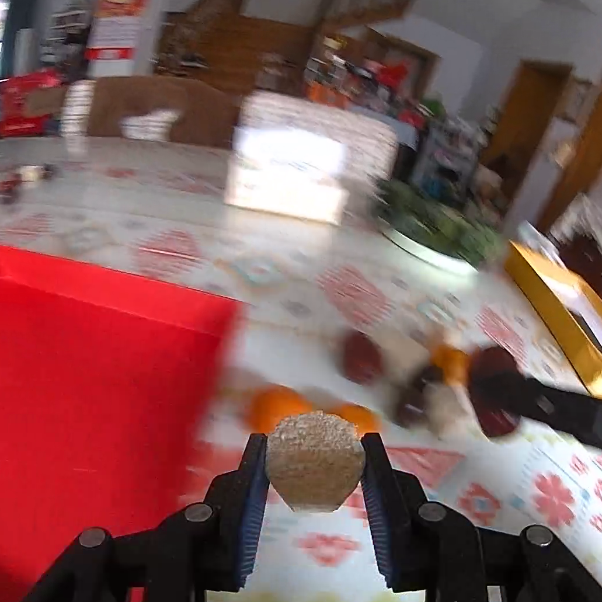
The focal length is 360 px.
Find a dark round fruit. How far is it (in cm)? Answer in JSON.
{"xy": [360, 358], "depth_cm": 24.4}
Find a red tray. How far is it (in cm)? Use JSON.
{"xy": [39, 405], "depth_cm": 16.5}
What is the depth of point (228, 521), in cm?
7.6
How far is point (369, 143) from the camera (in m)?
0.85
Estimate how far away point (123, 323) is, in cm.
22.9
